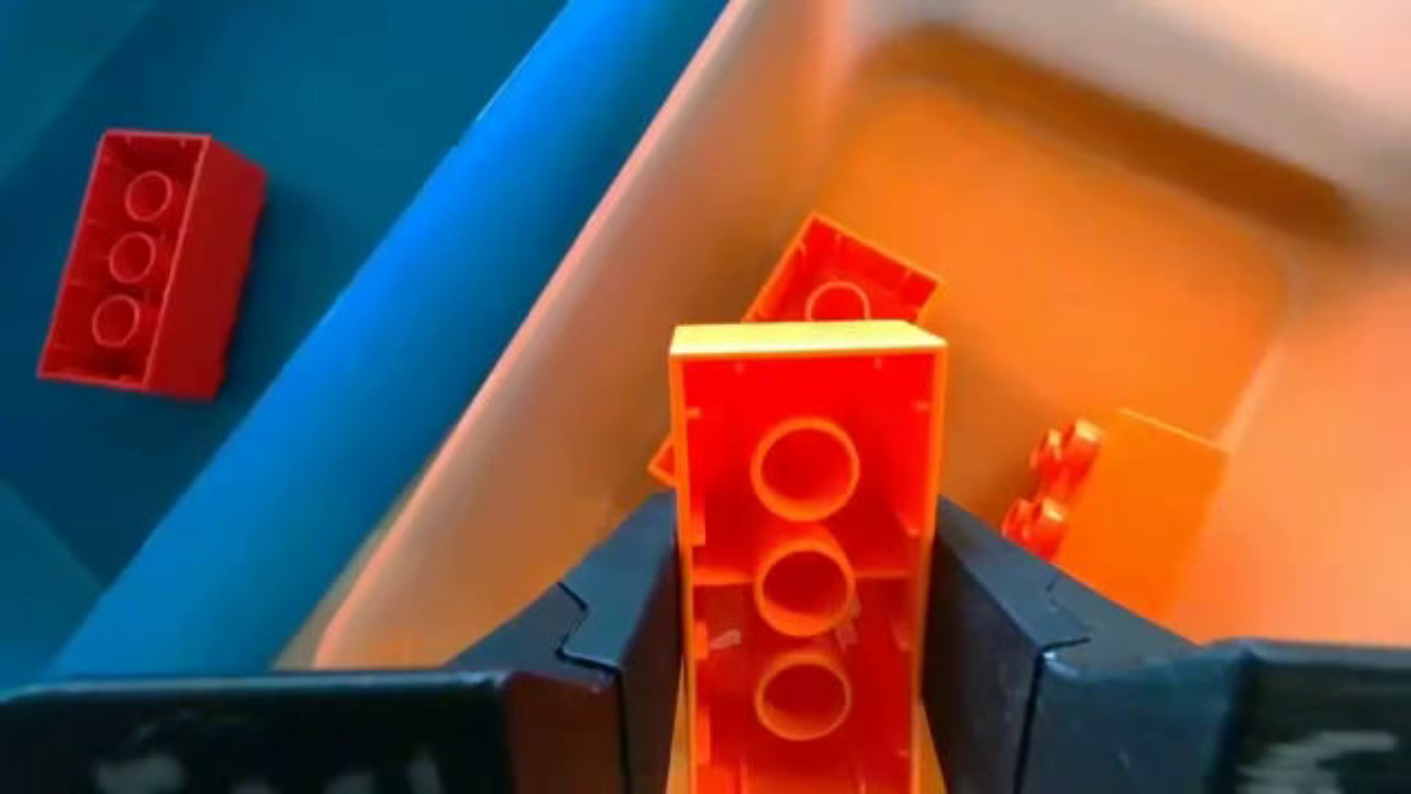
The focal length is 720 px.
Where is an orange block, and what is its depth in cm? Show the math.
Position in the image: (805, 398)
Opposite edges: (682, 559), (929, 555)
Apparent size = √((929 − 682)² + (559 − 555)²) = 247 px
Actual size ≈ 2.9 cm
Depth = focal length × actual size ÷ apparent size = 720 × 2.9 ÷ 247 = 8.5 cm
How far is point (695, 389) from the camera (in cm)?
8.2
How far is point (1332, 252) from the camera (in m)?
0.149
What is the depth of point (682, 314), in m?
0.164
